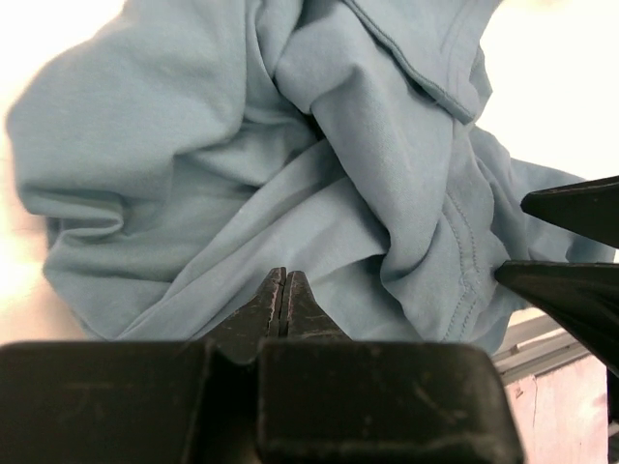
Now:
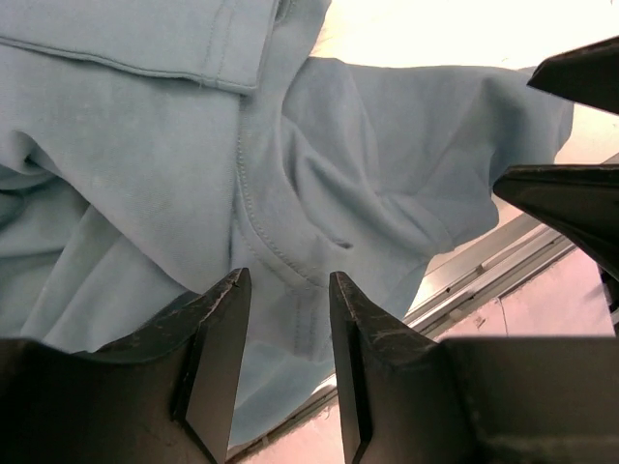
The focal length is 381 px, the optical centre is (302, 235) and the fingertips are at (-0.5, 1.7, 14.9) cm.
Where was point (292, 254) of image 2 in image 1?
[479, 248]
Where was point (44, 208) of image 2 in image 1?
[259, 146]
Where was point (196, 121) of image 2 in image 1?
[428, 124]
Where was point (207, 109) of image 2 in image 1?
[434, 120]
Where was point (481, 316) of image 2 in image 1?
[520, 388]
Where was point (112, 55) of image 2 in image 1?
[403, 51]
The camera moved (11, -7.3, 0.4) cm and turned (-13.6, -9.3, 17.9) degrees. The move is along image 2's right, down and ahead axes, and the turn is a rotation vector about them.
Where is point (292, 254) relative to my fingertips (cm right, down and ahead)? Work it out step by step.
In image 1: (479, 248)
Lens distortion: small
Without the rotation = (479, 248) rotated by (13.6, 9.3, -17.9) degrees = (549, 80)
Shift in x = 549 − 292 = 257 px
Pixels from centre = 549 − 302 = 247 px
Depth = (focal length × move right − pixels from centre × move ahead) / shift = (381 × 11 − 247 × 0.4) / 257 = (4191 − 98.8) / 257 = 4092.2 / 257 = 15.9 cm
Right of the camera = (x − centre x) × depth / focal length = (292 − 302) × 15.9 / 381 = -0.4 cm
Down from the camera = (y − centre y) × depth / focal length = (254 − 235) × 15.9 / 381 = 0.8 cm
Offset = (right, down, depth) − fingertips = (-0.4, 0.8, 15.9) − (-0.5, 1.7, 14.9) = (0.1, -0.9, 1.0) cm
Would the fingertips close on that exact spot? maybe
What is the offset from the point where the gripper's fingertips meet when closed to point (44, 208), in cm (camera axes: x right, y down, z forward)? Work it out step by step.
In image 1: (259, 146)
Lens distortion: small
Without the rotation = (259, 146) rotated by (13.6, 9.3, -17.9) degrees = (277, 56)
Shift in x = 277 − 44 = 233 px
Pixels from centre = 277 − 302 = -25 px
Depth = (focal length × move right − pixels from centre × move ahead) / shift = (381 × 11 − (-25) × 0.4) / 233 = (4191 − (-10)) / 233 = 4201 / 233 = 18.0 cm
Right of the camera = (x − centre x) × depth / focal length = (44 − 302) × 18.0 / 381 = -12.2 cm
Down from the camera = (y − centre y) × depth / focal length = (208 − 235) × 18.0 / 381 = -1.3 cm
Offset = (right, down, depth) − fingertips = (-12.2, -1.3, 18.0) − (-0.5, 1.7, 14.9) = (-11.7, -3.0, 3.1) cm
Would the fingertips close on that exact spot? no
